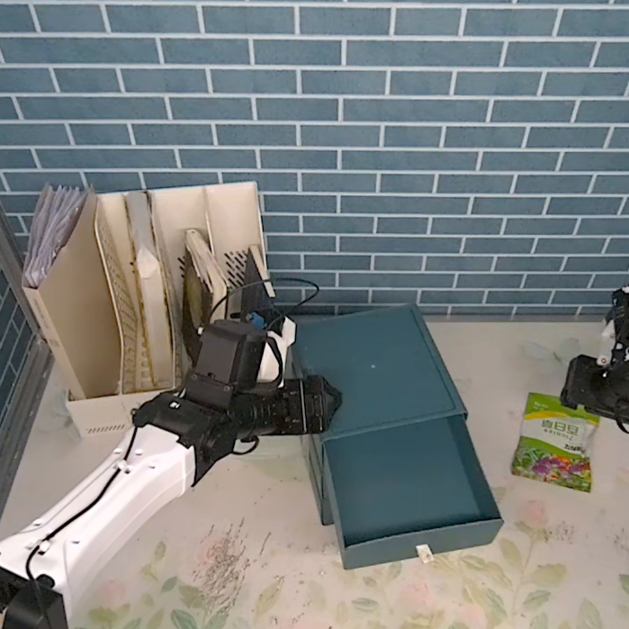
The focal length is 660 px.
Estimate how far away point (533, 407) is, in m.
1.11
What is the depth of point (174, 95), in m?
0.95
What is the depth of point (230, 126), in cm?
98.3
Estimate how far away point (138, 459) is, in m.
0.56
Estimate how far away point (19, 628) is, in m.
0.42
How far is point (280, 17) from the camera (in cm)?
86.3
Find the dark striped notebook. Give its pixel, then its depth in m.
(240, 266), 1.175 m
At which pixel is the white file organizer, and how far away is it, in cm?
(113, 298), 104.1 cm
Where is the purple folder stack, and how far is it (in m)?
(59, 209), 0.956 m
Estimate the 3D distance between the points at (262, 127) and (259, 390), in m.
0.46
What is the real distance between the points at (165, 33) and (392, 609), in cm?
82.8
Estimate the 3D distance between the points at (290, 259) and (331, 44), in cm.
37.8
